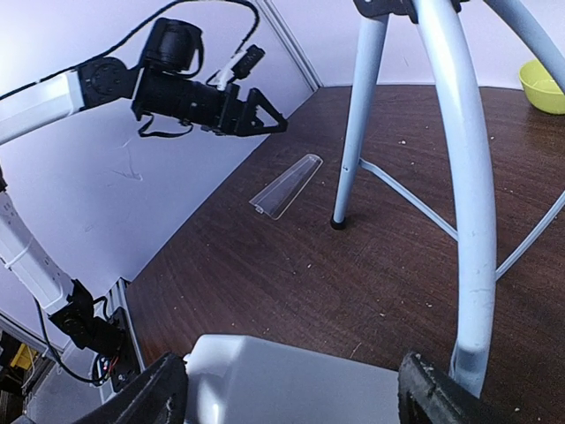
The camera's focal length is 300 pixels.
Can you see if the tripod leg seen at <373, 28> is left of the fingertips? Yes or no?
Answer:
no
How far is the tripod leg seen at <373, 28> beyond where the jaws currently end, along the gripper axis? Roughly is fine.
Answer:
8 centimetres
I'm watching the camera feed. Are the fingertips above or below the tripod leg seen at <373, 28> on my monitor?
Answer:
below
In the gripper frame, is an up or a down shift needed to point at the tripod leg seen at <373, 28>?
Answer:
up
